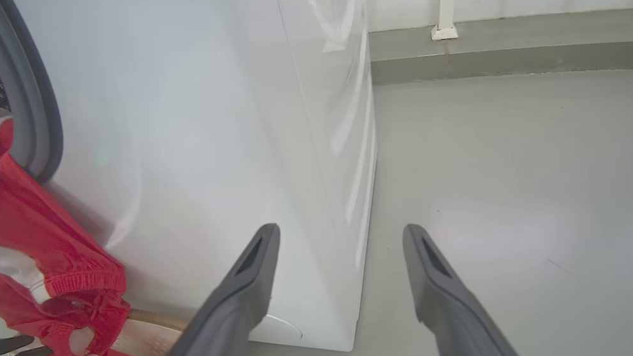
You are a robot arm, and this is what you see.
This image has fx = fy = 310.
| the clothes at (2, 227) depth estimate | 0.261 m. |
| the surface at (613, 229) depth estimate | 0.479 m. |
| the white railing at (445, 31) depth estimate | 1.017 m. |
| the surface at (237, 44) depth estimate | 0.146 m. |
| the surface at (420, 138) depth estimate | 0.775 m. |
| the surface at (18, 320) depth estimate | 0.314 m. |
